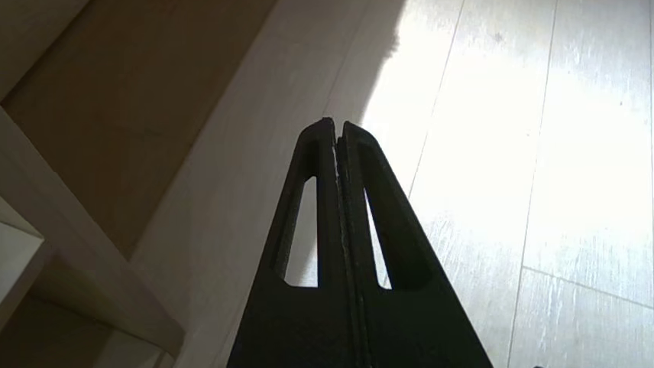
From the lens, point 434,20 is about 100 centimetres away.
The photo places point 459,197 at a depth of 82 centimetres.
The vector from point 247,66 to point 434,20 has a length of 39 centimetres.
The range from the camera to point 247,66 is 92 centimetres.
